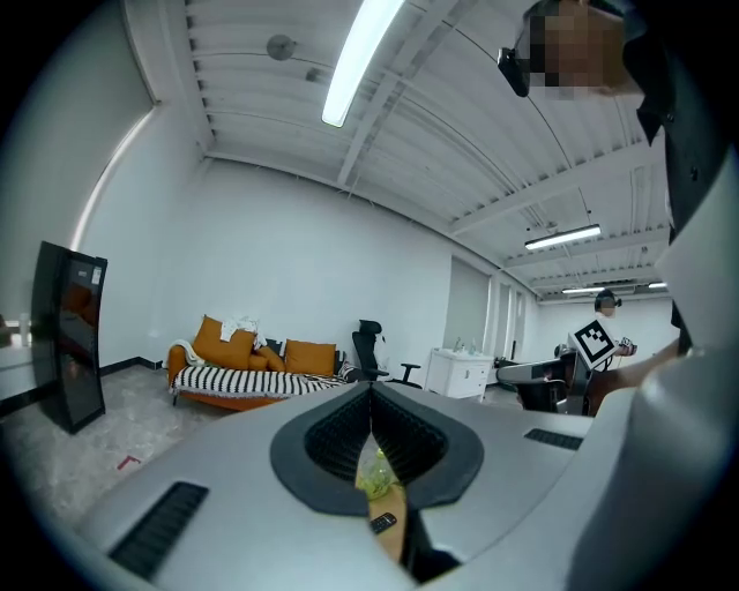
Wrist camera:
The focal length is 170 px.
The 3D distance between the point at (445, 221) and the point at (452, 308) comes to 1.5 m.
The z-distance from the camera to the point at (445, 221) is 2.6 m.
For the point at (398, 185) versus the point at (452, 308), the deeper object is the point at (452, 308).
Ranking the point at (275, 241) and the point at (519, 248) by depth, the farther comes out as the point at (519, 248).
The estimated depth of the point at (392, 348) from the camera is 2.3 m.
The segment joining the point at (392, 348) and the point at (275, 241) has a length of 2.0 m.
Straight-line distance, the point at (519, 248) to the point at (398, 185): 2.7 m.
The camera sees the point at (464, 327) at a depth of 2.9 m.
